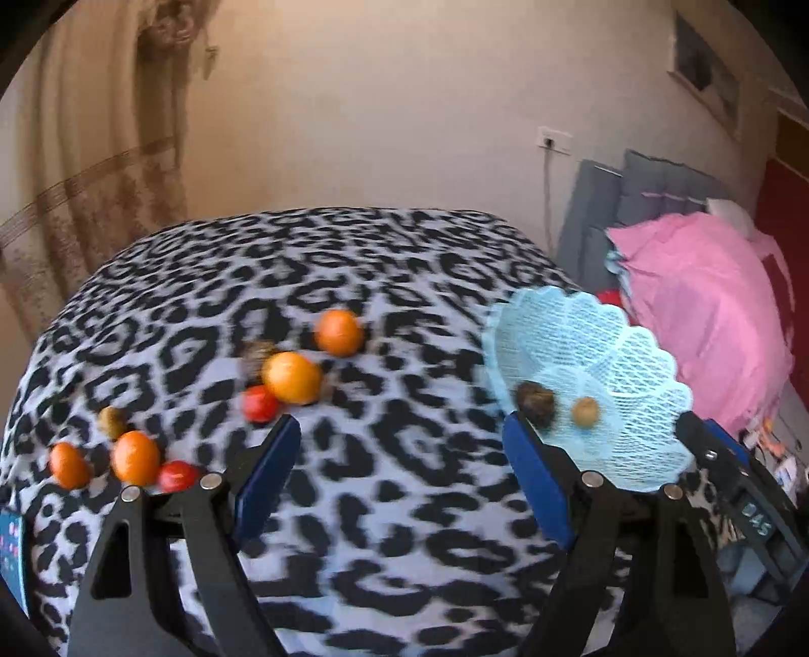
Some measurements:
Q: Suppose the small tan round fruit located at <585, 411> moved straight down the image without any sideways drift. Would it end up in the left half of the frame?
A: No.
Q: An arrow drawn on the photo from the large orange located at <338, 334> to the small tan round fruit located at <585, 411> points which way horizontally, right or left?
A: Right.
Q: Would the dark wrinkled fruit located at <535, 400> be in the half of this photo touching the neighbouring image if the neighbour went on the right?
A: Yes.
Q: Working left-to-right across the frame, which of the large orange located at <338, 334> and the dark wrinkled fruit located at <535, 400> gets handled last, the large orange located at <338, 334> or the dark wrinkled fruit located at <535, 400>?
A: The dark wrinkled fruit.
